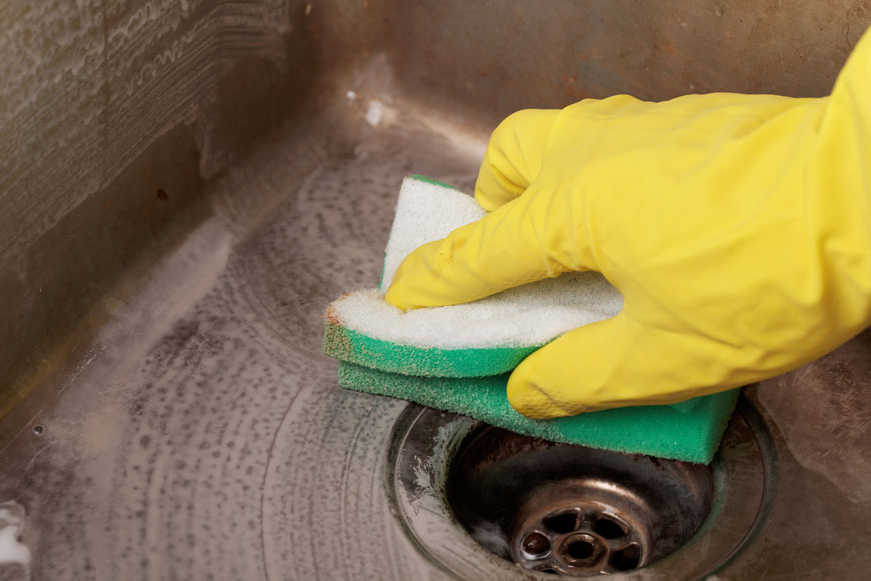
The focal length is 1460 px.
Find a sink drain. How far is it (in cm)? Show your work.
Pixel: (575, 503)
Edge pixels: (447, 487), (703, 519)
Span in the image = √((703 − 447)² + (519 − 487)²) = 258 px
True span ≈ 8.2 cm
Distance from the camera = focal length × true span ÷ span in the image = 1460 × 8.2 ÷ 258 = 46.4 cm
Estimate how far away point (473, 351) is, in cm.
42.2
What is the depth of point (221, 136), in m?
0.522
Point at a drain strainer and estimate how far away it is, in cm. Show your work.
Pixel: (578, 536)
Edge pixels: (513, 532), (649, 540)
Span in the image = √((649 − 513)² + (540 − 532)²) = 136 px
True span ≈ 4.3 cm
Distance from the camera = focal length × true span ÷ span in the image = 1460 × 4.3 ÷ 136 = 46.2 cm
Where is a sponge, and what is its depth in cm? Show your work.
Pixel: (495, 345)
Edge pixels: (350, 294), (717, 441)
Span in the image = √((717 − 350)² + (441 − 294)²) = 395 px
True span ≈ 11.8 cm
Distance from the camera = focal length × true span ÷ span in the image = 1460 × 11.8 ÷ 395 = 43.6 cm
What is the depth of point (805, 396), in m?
0.467
